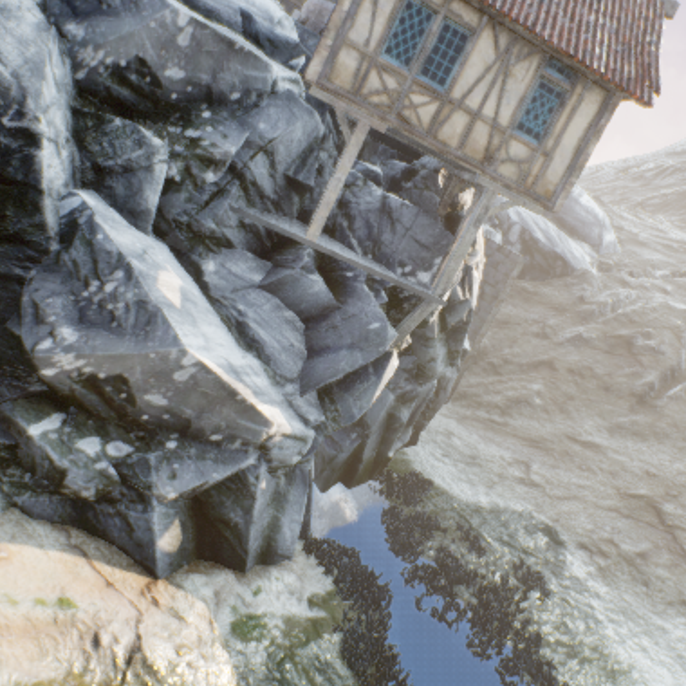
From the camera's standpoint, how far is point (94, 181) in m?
10.1

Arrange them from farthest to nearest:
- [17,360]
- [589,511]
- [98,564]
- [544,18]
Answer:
[589,511] > [544,18] > [98,564] > [17,360]

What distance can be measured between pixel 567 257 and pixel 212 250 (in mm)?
32313

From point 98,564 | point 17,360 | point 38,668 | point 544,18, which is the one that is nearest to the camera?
point 38,668

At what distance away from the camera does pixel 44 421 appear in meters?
10.0

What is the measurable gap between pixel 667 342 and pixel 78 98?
32.3m

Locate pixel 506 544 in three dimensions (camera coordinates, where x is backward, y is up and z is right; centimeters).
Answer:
(-1814, -614, 516)

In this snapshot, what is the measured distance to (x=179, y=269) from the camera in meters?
11.3

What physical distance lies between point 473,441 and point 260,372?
14.3 meters

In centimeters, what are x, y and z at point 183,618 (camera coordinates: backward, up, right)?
(-1019, -432, -245)

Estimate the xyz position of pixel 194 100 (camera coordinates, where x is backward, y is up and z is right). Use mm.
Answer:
(-11358, 4817, -2871)

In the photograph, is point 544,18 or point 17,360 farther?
point 544,18

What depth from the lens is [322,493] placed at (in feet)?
57.5

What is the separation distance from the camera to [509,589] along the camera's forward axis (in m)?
16.1

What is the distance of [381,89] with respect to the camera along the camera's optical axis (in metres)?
11.6

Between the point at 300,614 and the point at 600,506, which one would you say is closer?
the point at 300,614

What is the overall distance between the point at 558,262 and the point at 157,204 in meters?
32.5

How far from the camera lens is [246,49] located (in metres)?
11.3

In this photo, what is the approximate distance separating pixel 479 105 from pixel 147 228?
7.19 meters

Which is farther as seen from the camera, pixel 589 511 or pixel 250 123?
pixel 589 511

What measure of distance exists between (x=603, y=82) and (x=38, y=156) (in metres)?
10.8

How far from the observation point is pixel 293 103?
12.9 metres

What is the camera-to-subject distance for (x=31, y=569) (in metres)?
9.38
